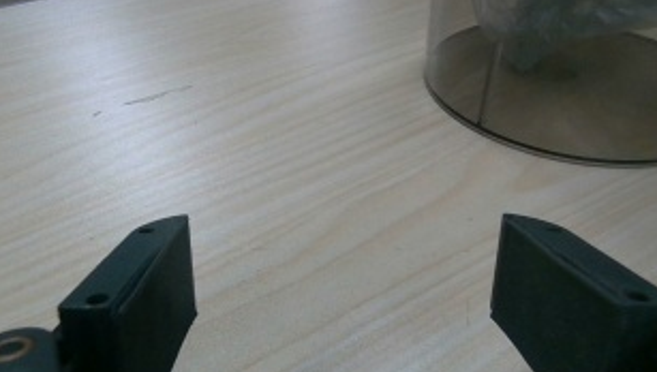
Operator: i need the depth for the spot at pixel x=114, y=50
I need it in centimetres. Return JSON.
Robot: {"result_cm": 28.8}
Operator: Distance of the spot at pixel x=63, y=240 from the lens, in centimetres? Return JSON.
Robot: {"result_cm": 16.7}
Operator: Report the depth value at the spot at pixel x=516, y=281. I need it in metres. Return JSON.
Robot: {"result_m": 0.093}
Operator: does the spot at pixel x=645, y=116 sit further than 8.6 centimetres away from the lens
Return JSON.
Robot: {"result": true}
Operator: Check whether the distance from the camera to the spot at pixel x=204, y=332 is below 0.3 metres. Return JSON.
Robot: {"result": true}
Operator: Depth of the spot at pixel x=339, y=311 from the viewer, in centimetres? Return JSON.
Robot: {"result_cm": 14.2}
